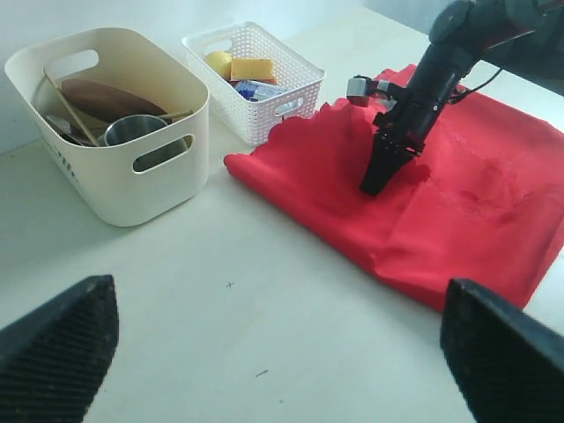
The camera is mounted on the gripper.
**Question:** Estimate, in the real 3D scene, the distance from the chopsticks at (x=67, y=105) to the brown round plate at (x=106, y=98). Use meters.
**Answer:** 0.066 m

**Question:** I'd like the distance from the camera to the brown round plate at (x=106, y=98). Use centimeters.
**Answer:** 55.2 cm

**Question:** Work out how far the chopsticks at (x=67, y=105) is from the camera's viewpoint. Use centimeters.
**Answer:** 57.7 cm

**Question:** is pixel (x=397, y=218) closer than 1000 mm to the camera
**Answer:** Yes

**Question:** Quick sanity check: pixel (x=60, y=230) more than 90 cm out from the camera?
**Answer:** No

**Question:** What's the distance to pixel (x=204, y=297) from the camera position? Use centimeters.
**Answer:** 48.3 cm

